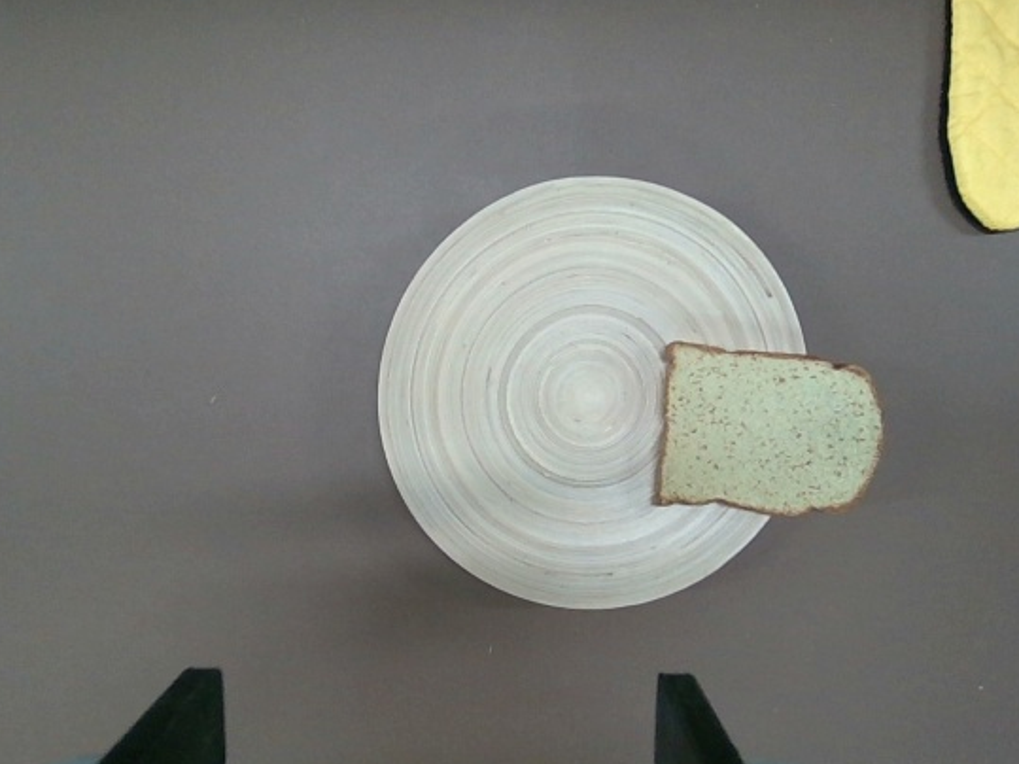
The true width of the bread at pixel column 772, row 434 is 14 cm.
The range from the camera to the bread at pixel column 772, row 434 is 49 cm.
By my estimate, the plate is 52 cm from the camera.
